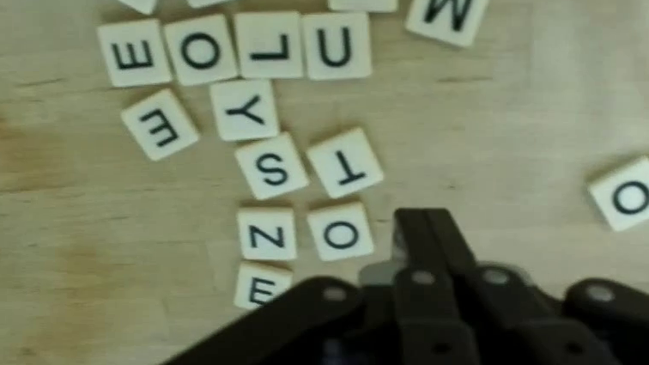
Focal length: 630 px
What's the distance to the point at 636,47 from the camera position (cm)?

17.7 cm

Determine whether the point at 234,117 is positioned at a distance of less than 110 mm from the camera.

No

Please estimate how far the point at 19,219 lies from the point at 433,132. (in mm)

147 mm

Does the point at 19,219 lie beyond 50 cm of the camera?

No

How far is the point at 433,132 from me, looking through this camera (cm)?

19.3 cm

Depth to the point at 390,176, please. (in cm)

20.1 cm

